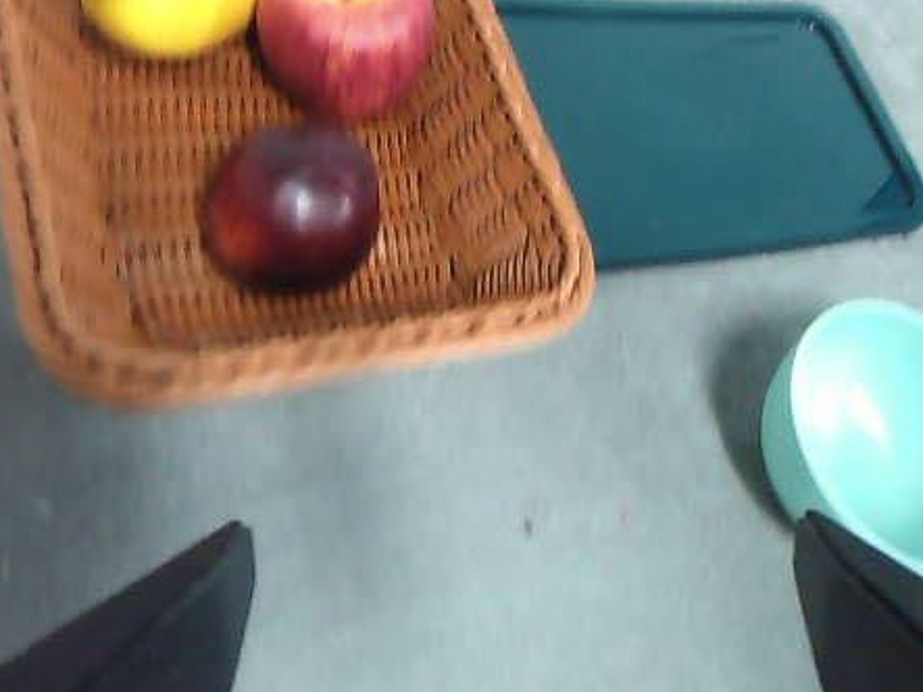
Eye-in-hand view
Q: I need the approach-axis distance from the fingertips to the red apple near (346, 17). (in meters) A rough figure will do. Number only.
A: 0.27
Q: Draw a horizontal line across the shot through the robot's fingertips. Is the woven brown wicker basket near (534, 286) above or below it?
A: above
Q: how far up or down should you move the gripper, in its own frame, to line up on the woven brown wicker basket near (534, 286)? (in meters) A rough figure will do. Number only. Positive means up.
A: -0.05
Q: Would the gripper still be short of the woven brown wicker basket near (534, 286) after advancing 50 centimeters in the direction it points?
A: no
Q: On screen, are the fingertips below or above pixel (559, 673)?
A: above
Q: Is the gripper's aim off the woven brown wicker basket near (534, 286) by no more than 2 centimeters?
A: no
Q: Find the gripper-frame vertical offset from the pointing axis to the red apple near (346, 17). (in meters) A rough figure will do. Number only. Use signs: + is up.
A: 0.05
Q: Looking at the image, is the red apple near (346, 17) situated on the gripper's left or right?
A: left
